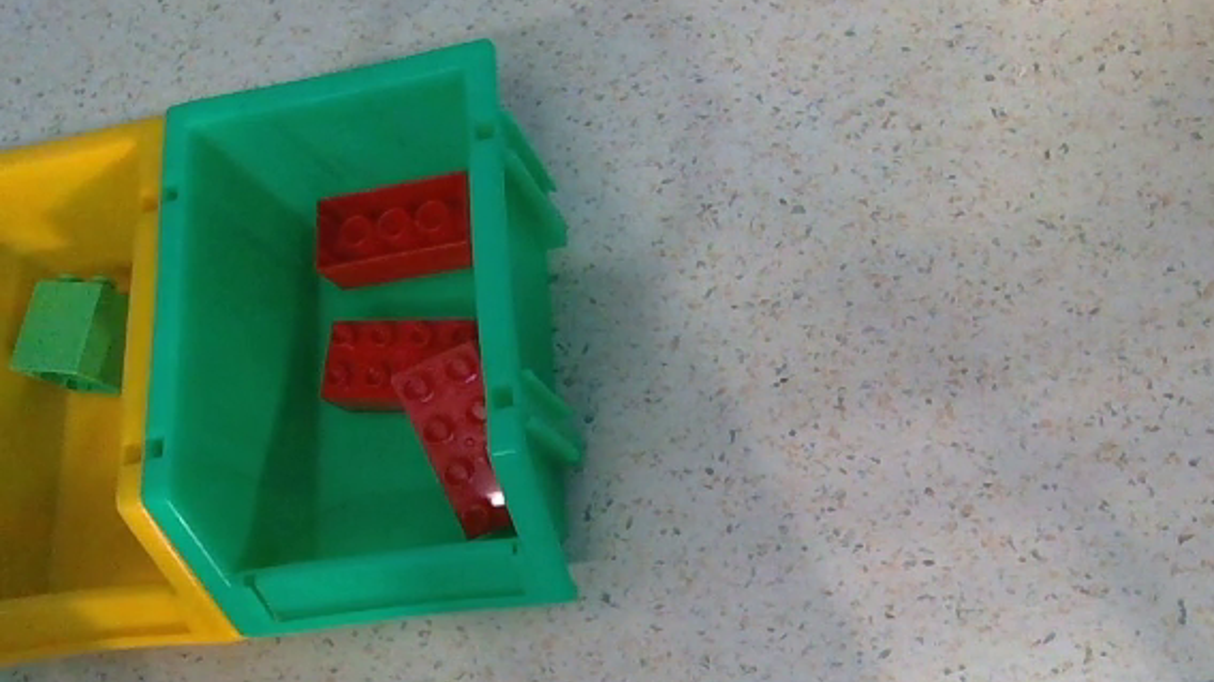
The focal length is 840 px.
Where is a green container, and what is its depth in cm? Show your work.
Location: (306, 507)
Edge pixels: (331, 74), (373, 618)
Apparent size = √((373 - 331)² + (618 - 74)²) = 546 px
Actual size ≈ 18.6 cm
Depth = focal length · actual size / apparent size = 840 · 18.6 / 546 = 28.6 cm
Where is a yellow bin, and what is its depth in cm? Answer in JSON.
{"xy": [54, 544], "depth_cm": 34.2}
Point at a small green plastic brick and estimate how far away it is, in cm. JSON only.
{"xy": [69, 345], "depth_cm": 32.7}
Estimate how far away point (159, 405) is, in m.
0.260
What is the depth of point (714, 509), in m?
0.303
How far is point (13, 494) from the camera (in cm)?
33.2
